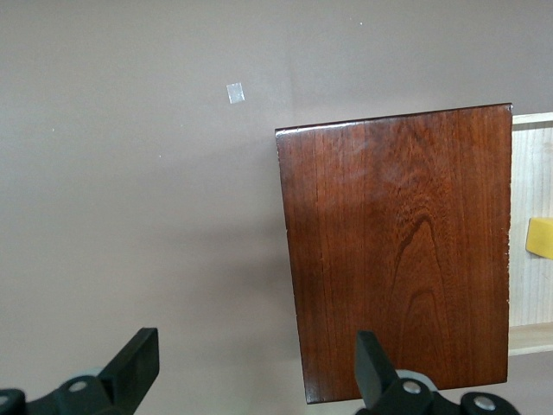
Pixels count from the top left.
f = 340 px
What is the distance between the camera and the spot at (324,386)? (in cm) 41.5 cm
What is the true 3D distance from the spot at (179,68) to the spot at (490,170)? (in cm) 46.8 cm
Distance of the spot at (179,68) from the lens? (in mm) 538 mm
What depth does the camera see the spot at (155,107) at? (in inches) 21.6 in
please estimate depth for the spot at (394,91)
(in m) 0.548 m
